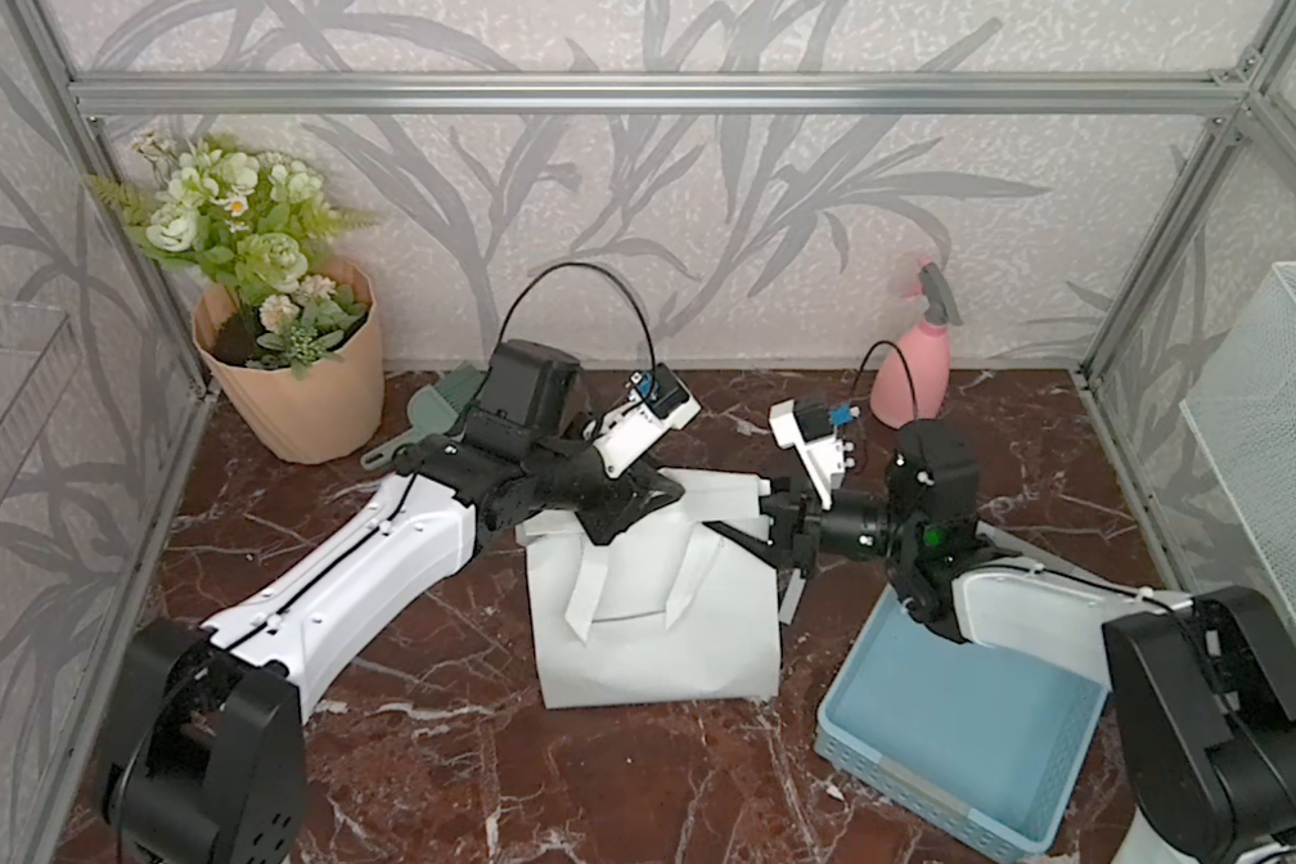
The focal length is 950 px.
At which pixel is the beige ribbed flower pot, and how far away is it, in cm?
(316, 412), 104.9 cm
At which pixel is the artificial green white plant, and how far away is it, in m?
(260, 219), 0.960 m
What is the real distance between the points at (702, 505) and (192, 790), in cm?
47.3
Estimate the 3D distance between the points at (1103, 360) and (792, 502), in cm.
69.2
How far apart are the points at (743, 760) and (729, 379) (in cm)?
50.2
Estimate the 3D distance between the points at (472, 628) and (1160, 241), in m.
0.900
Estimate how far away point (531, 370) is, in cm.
67.0
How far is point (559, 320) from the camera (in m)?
1.223
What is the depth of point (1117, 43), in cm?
95.2
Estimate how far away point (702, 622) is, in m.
0.864
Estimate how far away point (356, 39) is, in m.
0.940
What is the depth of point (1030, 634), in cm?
63.4
